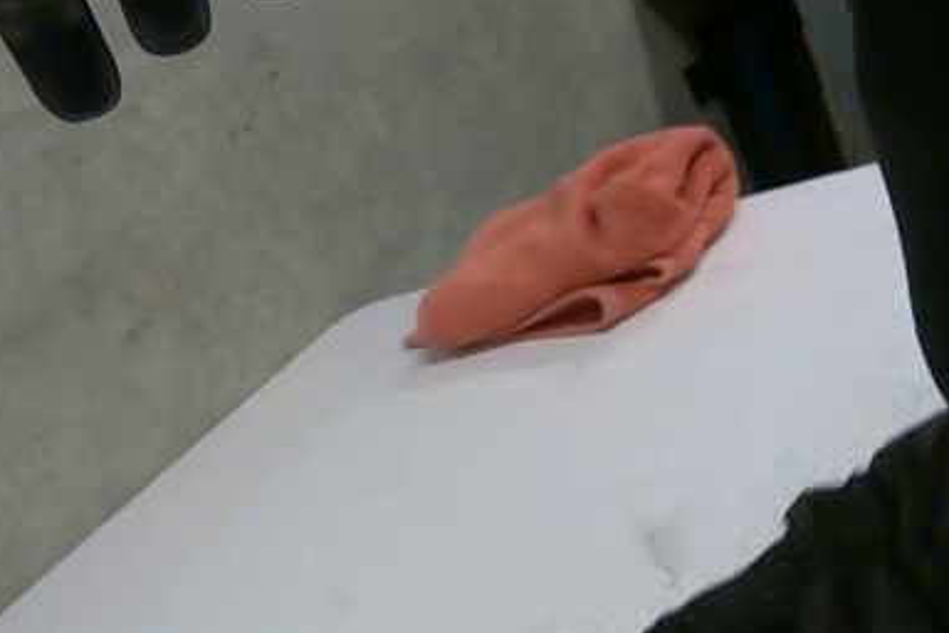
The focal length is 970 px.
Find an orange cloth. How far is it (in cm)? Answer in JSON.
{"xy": [582, 243], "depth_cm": 63.0}
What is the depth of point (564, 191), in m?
0.674
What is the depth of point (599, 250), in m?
0.623
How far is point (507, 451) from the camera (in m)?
0.537
